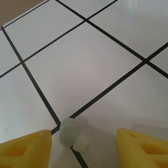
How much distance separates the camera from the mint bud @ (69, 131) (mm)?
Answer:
Approximately 110 millimetres.
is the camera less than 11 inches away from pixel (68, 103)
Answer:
Yes.
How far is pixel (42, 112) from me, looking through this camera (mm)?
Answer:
Approximately 129 millimetres.
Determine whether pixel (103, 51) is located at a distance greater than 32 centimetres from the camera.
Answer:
No.
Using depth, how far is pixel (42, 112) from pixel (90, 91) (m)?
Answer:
Approximately 0.049 metres.
